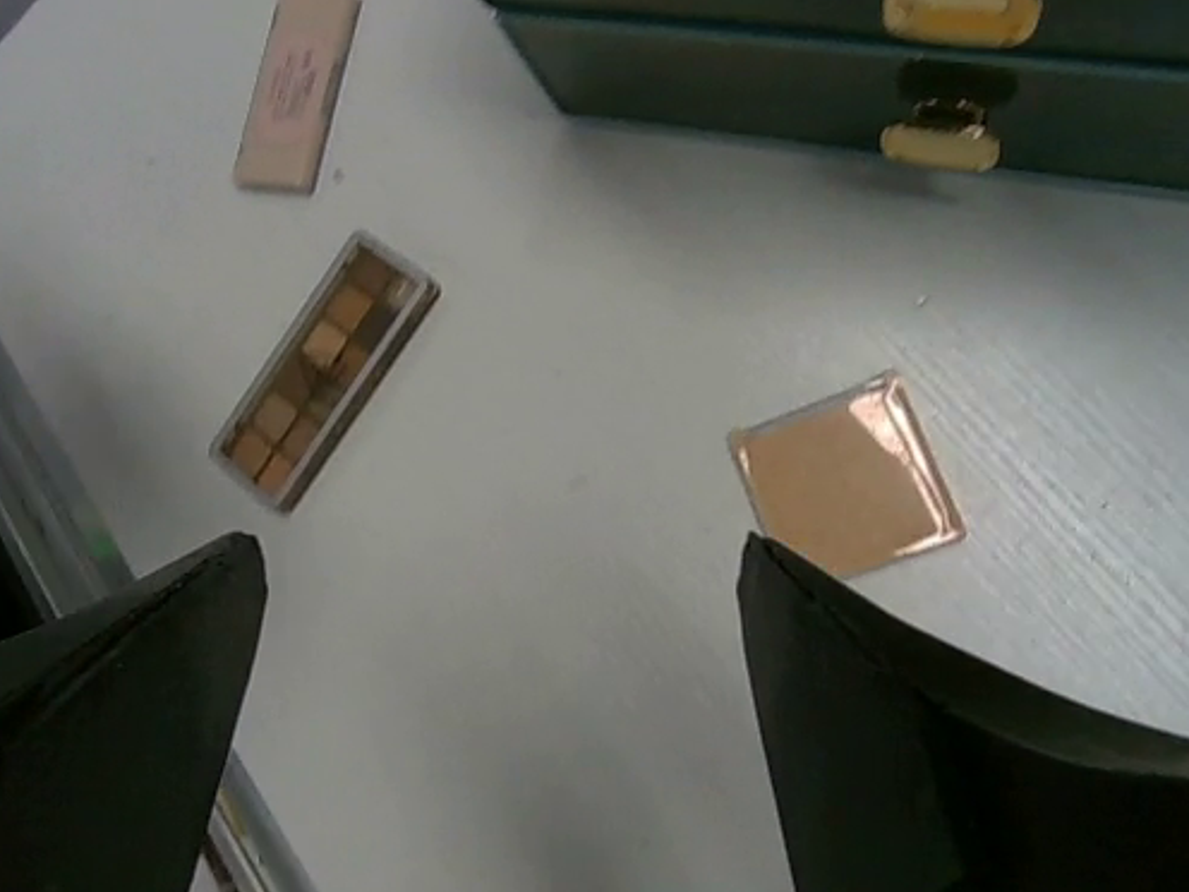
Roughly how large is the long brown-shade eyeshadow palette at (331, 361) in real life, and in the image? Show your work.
Real span ~ 12.8 cm
Edge pixels: (250, 483), (400, 258)
Span in the image = sqrt((400 - 250)**2 + (483 - 258)**2) = 270 px
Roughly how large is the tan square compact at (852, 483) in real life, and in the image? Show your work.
Real span ~ 6.7 cm
Edge pixels: (758, 521), (930, 453)
Span in the image = sqrt((930 - 758)**2 + (521 - 453)**2) = 185 px
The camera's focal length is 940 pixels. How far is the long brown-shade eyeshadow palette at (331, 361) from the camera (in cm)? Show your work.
Depth = focal length * real span / span in the image = 940 * 12.8 / 270 = 44.6 cm
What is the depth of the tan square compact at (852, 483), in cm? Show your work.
Depth = focal length * real span / span in the image = 940 * 6.7 / 185 = 34.0 cm
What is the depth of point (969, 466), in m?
0.35
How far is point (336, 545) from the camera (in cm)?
43.2
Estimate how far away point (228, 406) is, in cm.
46.5
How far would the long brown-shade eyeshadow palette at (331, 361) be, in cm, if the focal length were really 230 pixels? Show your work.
Depth = focal length * real span / span in the image = 230 * 12.8 / 270 = 10.9 cm
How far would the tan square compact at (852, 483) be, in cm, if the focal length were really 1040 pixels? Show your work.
Depth = focal length * real span / span in the image = 1040 * 6.7 / 185 = 37.7 cm
